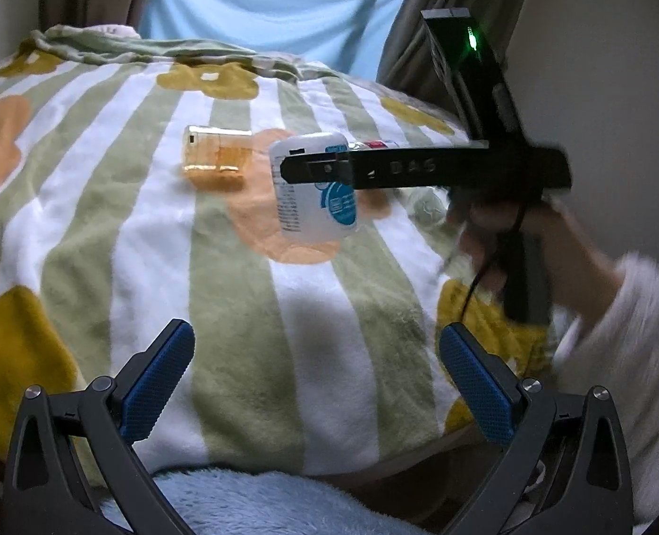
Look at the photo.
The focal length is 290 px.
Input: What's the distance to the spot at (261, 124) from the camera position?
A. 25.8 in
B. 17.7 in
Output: B
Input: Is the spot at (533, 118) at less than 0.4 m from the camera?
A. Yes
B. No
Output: B
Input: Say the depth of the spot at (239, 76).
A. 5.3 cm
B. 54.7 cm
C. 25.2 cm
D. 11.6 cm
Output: B
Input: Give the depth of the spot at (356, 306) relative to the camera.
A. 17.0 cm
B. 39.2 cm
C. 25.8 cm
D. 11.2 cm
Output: C
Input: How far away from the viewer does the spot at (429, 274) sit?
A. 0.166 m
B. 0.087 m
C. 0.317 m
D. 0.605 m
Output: C
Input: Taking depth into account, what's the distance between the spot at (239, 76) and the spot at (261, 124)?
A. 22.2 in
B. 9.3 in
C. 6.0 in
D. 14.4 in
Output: B
